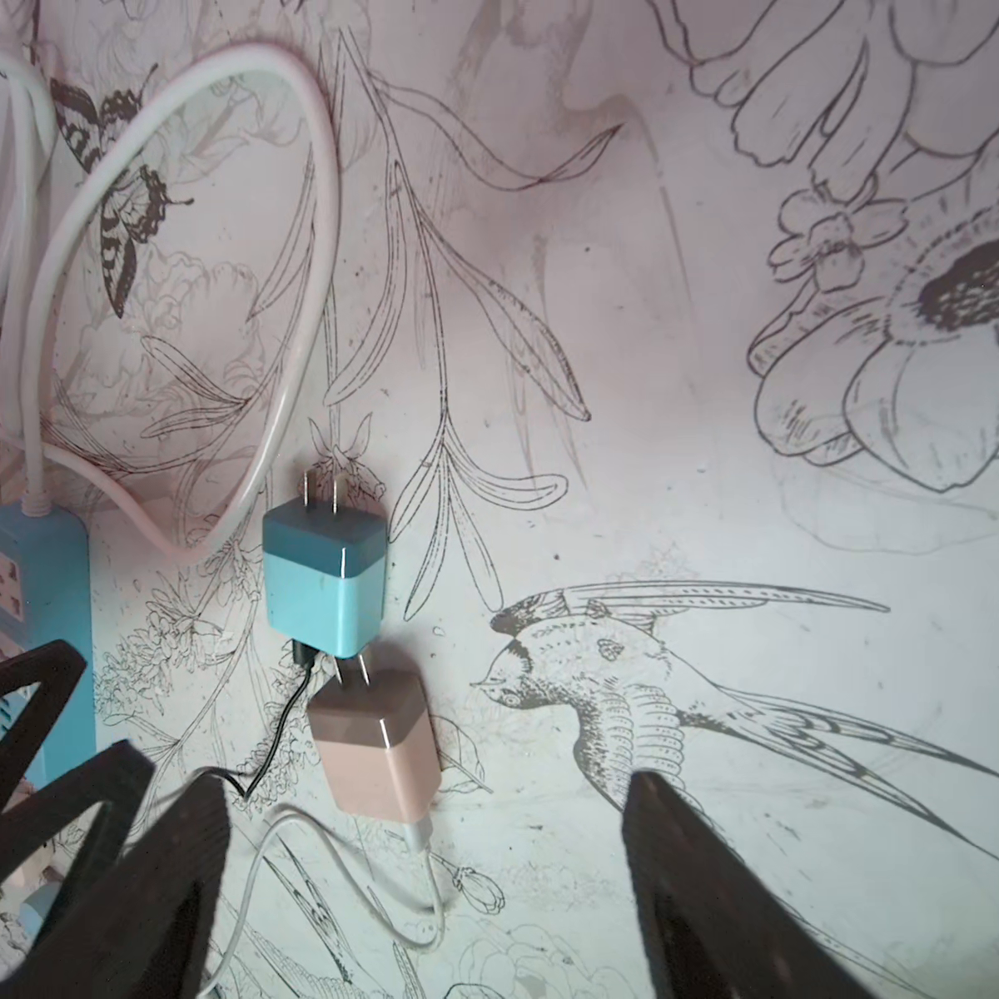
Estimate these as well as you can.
### Once the picture is rotated 180 degrees, which would have the smaller top-origin y pixel value, the power strip or the separate white lead?
The separate white lead

### After applying np.flipud to the image, which would appear higher, the separate white lead or the power strip?
The separate white lead

### To bring the power strip within the gripper's grasp, should the gripper travel toward the camera image's right side?
No

### In the camera image, is it false that the power strip isn't on the separate white lead's left?
Yes

